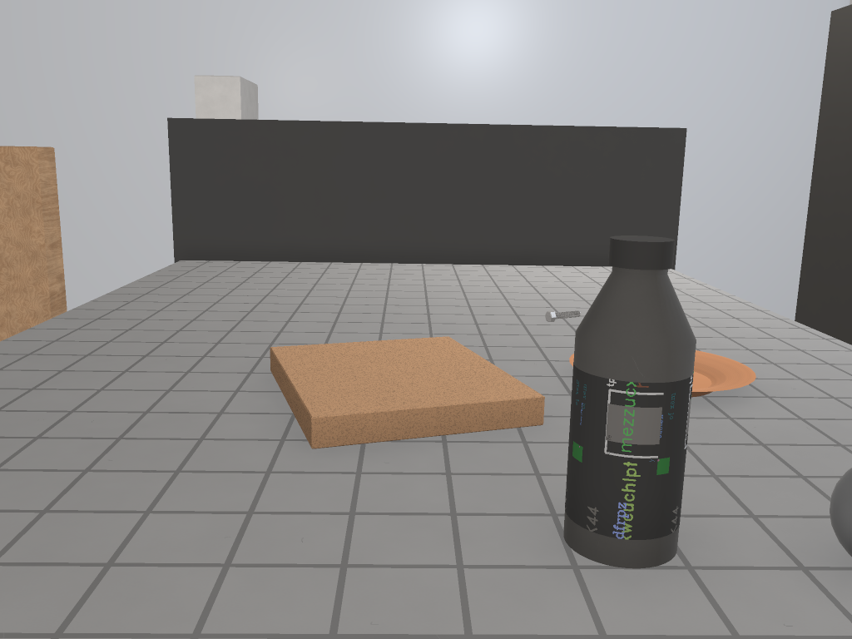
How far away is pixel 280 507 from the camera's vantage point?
432 mm

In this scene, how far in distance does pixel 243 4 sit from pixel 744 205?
3012mm

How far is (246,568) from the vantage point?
0.37 metres

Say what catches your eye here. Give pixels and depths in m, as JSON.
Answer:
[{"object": "bottle", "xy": [630, 412], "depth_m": 0.358}, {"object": "box", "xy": [398, 391], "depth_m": 0.572}]

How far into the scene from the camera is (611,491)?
368 millimetres

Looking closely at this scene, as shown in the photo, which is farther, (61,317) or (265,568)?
(61,317)

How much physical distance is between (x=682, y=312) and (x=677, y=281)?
957 mm

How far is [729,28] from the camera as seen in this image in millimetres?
4322

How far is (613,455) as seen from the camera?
0.36 m

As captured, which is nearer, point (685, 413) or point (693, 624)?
point (693, 624)

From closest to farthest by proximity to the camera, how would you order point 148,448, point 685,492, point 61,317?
1. point 685,492
2. point 148,448
3. point 61,317

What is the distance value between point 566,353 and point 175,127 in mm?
909

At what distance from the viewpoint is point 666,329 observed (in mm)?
355

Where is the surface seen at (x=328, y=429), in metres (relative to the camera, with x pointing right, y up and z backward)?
(-0.066, -0.074, -0.518)

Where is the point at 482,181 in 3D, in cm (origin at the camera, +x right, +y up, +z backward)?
(10.3, 25.0, -140.4)

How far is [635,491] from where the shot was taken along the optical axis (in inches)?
14.38

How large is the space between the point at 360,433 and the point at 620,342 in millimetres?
227

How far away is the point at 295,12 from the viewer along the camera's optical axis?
369.9 cm
